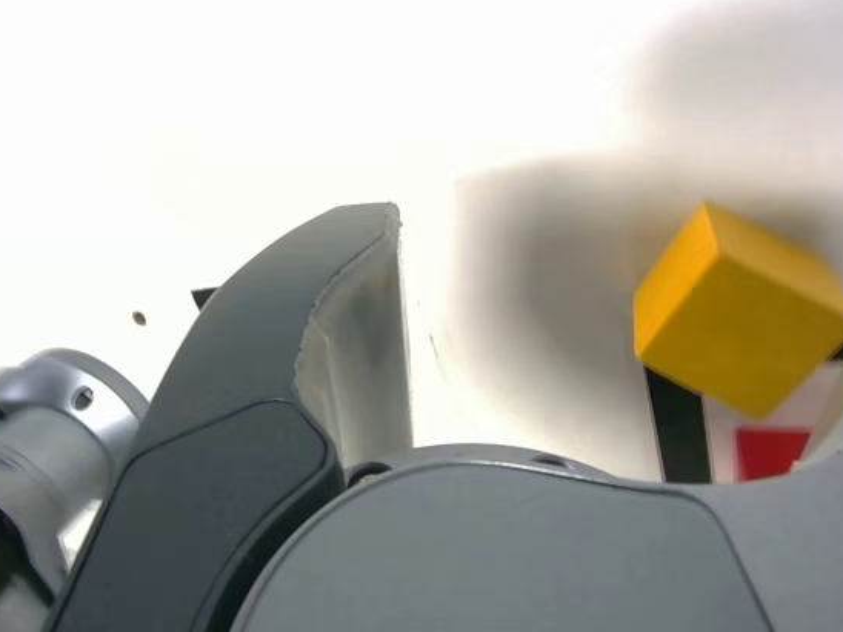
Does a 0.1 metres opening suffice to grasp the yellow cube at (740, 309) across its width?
yes
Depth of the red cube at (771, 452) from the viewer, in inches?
8.5 inches
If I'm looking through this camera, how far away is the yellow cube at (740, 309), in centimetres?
15.9 centimetres
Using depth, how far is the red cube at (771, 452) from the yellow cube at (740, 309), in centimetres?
9.2 centimetres
